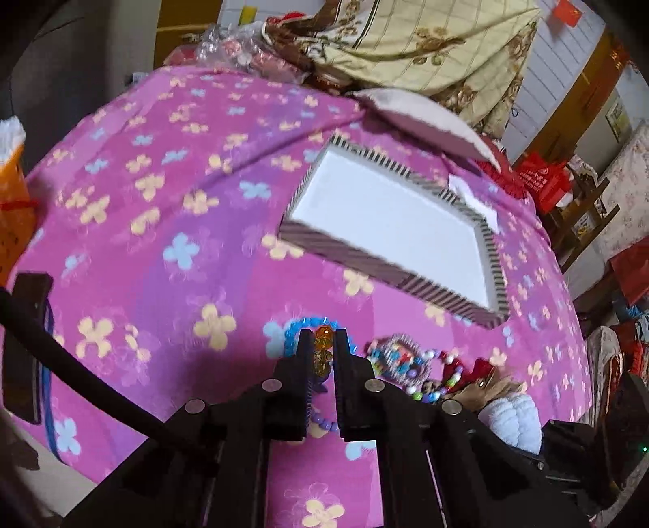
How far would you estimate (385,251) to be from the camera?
0.313 metres

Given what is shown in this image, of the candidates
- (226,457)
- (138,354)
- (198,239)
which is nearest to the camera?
(226,457)

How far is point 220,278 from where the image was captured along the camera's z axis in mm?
226

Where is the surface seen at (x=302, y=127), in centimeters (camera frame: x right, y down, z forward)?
(-4.0, -26.0, 39.1)

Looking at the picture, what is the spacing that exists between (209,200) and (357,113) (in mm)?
474

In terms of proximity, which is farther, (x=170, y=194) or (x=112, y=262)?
(x=170, y=194)

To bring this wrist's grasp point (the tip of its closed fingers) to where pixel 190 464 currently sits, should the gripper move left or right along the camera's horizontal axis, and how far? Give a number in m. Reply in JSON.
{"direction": "left", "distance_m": 0.037}

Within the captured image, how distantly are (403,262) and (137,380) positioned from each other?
32.3 centimetres

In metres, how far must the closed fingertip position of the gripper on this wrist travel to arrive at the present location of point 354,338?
0.116

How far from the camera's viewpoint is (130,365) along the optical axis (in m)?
0.154

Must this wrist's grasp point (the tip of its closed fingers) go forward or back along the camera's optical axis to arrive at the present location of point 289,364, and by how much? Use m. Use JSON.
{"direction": "back", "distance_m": 0.037}

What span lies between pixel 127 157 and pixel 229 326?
32.0 cm

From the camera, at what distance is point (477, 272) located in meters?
0.367

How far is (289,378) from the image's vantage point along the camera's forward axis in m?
0.086

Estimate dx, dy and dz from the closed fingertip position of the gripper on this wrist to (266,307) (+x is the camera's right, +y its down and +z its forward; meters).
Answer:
(-0.054, -0.002, 0.096)

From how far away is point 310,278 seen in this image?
0.849ft

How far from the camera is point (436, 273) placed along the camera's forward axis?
0.327 meters

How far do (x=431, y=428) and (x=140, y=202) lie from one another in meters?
0.325

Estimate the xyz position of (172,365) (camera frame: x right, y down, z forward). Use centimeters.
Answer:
(-12.7, 7.7, 16.9)

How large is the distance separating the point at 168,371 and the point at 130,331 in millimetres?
52

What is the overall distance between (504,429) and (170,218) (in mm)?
392

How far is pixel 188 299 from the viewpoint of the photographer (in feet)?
0.667

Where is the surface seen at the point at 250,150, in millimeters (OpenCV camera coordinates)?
(-107, -175, 315)

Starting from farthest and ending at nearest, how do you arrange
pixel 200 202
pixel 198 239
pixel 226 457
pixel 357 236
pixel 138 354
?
pixel 357 236, pixel 200 202, pixel 198 239, pixel 138 354, pixel 226 457

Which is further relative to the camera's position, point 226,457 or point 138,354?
point 138,354

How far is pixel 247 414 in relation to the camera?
67 millimetres

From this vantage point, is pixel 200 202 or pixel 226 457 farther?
pixel 200 202
